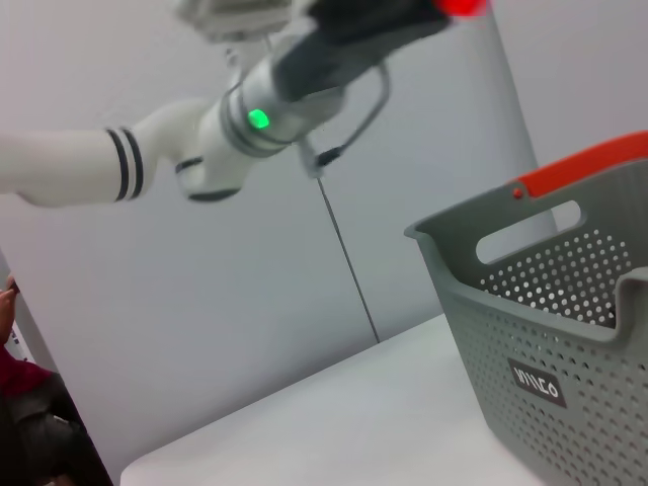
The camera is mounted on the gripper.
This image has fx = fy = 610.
The range offset of pixel column 304, row 189 beyond pixel column 554, row 295 is 238 mm.
The range offset of pixel column 564, row 246 beyond pixel column 510, row 326 is 206 mm.
The range offset of pixel column 399, row 70 beyond pixel column 596, row 301 is 244 mm.
The scene depth at pixel column 101, row 36 is 748 mm.
